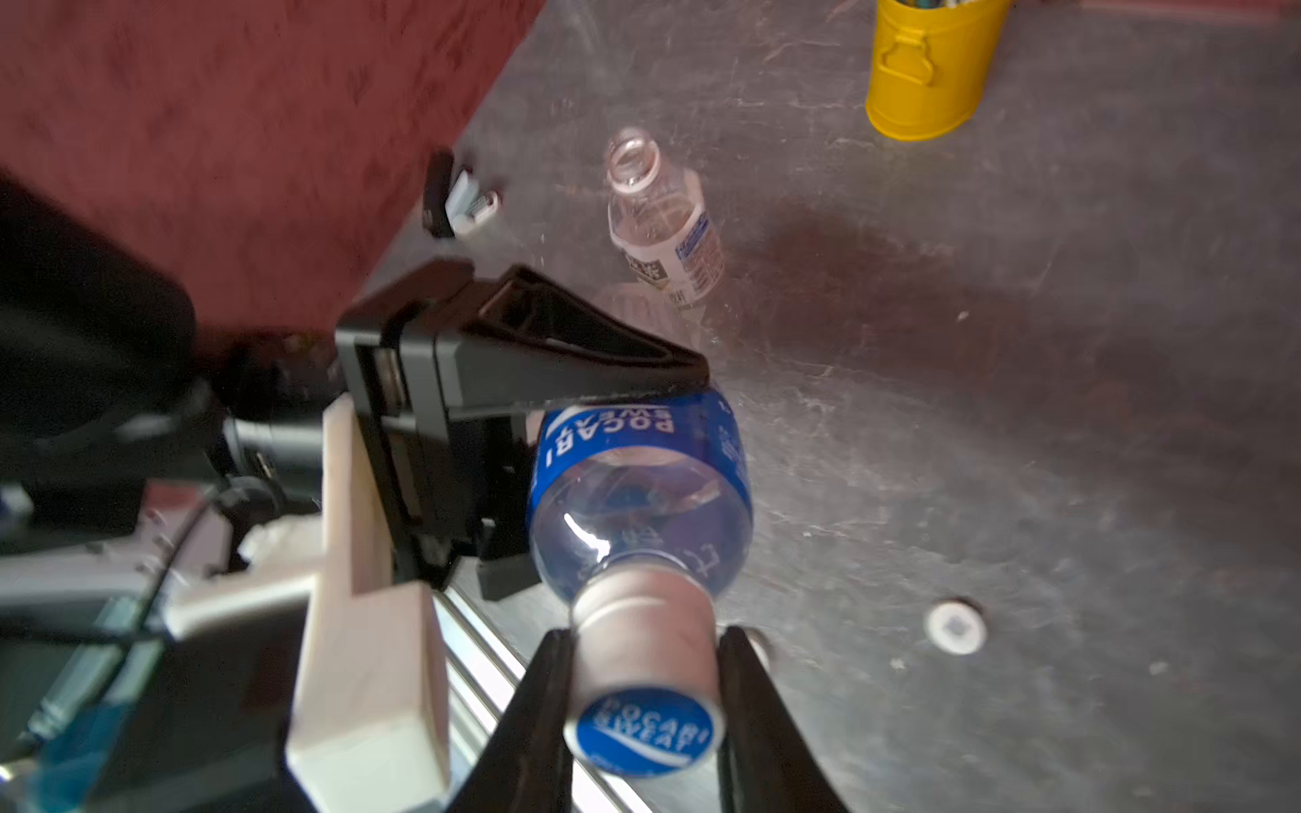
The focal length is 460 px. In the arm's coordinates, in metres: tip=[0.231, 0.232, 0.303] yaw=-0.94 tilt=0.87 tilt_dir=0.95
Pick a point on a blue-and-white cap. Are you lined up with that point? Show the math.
Blue-and-white cap: at (643, 704)
Going straight down, the gripper lands at: (645, 658)
Error right in the image ≈ 0.006 m
Error up in the image ≈ -0.003 m
Image right, in the arm's axes = (cos(yaw), sin(yaw)) = (cos(-0.94), sin(-0.94)) = (0.590, -0.808)
Image up, in the arm's axes = (-sin(yaw), cos(yaw)) = (0.808, 0.590)
Move = error right × image right + error up × image up = 0.006 × (0.590, -0.808) + (-0.003) × (0.808, 0.590) = (0.001, -0.007) m
Target = tip + move = (0.231, 0.232) + (0.001, -0.007) = (0.232, 0.225) m
Distance to move = √(0.001² + (-0.007)²) = 0.007 m
Lined up (within 0.02 m)? 0.007 < 0.02, so yes
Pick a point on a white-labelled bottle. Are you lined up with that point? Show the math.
White-labelled bottle: at (665, 225)
Going straight down, the gripper lands at: (645, 658)
Error right in the image ≈ -0.030 m (measured parallel to the ground, though from here the point appears right of the landing spot)
Error up in the image ≈ 0.195 m
Image right, in the arm's axes = (cos(yaw), sin(yaw)) = (cos(-0.94), sin(-0.94)) = (0.590, -0.808)
Image up, in the arm's axes = (-sin(yaw), cos(yaw)) = (0.808, 0.590)
Move = error right × image right + error up × image up = -0.030 × (0.590, -0.808) + 0.195 × (0.808, 0.590) = (0.140, 0.139) m
Target = tip + move = (0.231, 0.232) + (0.140, 0.139) = (0.371, 0.371) m
Distance to move = √(0.140² + 0.139²) = 0.197 m
Lined up (within 0.02 m)? 0.197 ≥ 0.02, so no
